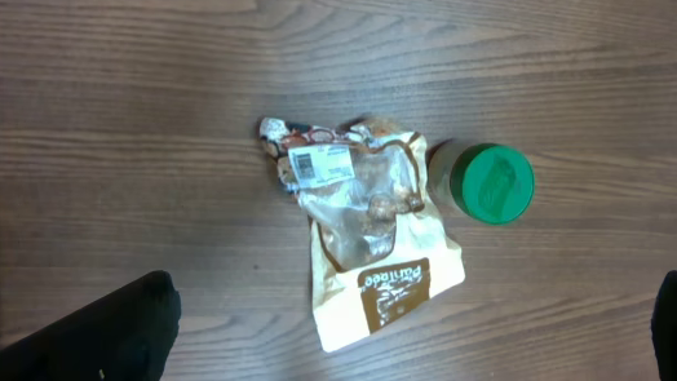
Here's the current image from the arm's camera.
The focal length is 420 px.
Which of the two, the white barcode label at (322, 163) or the jar lid, is physically smaller?
=> the white barcode label
Quick one: in the image, is the jar lid right of the packet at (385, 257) or left of it?
=> right
Could you check if the white barcode label is to the left or right of the jar lid in this image?
=> left
